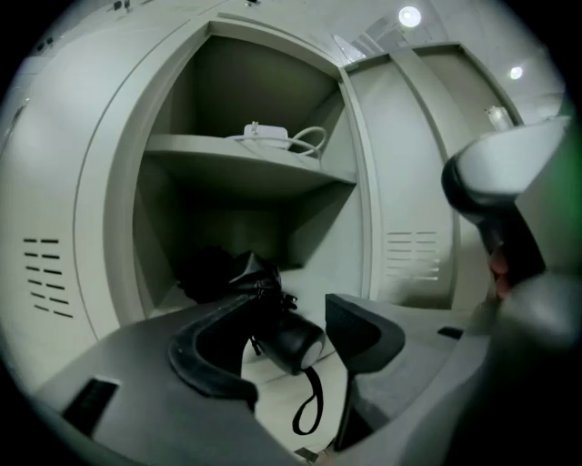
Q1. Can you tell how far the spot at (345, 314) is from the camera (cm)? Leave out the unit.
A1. 6.7

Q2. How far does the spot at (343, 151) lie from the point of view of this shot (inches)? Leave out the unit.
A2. 9.8

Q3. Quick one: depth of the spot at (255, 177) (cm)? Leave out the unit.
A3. 21.9

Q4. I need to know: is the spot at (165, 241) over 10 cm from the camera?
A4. Yes.

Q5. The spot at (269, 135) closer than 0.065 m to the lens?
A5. No.

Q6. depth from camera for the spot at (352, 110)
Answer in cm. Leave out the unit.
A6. 17.2

